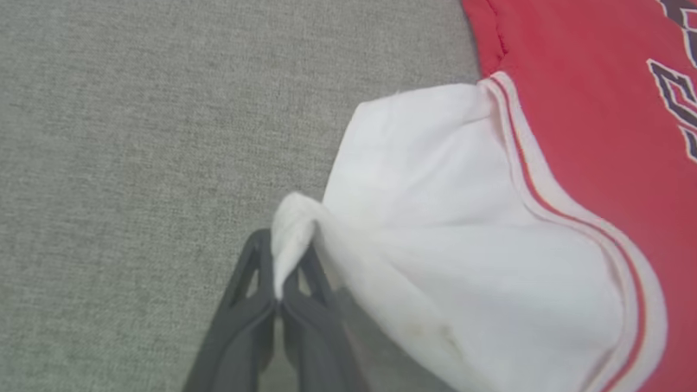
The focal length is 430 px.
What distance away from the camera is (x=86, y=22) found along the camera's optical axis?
0.169 m

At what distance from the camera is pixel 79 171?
135 mm

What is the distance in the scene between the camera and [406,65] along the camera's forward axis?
0.644ft

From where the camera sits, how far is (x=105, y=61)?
0.526 feet

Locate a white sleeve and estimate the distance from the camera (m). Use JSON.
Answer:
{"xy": [435, 198], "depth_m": 0.158}

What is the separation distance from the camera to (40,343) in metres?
0.110

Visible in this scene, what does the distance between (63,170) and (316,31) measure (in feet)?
0.402

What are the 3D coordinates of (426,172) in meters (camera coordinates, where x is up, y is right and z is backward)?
(0.009, 0.028, -0.163)

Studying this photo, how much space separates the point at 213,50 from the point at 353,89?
2.43 inches

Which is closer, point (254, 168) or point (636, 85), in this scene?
point (254, 168)

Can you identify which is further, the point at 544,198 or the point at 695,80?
the point at 695,80

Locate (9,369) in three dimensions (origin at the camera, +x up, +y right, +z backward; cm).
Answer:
(-4.9, -9.6, -10.5)

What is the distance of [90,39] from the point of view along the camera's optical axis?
0.165 meters

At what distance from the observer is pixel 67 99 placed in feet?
0.483

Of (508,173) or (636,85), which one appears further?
(636,85)

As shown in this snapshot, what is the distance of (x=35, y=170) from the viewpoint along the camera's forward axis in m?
0.132

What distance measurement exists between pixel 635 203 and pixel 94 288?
0.204 m

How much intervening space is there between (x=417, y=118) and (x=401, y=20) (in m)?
0.067
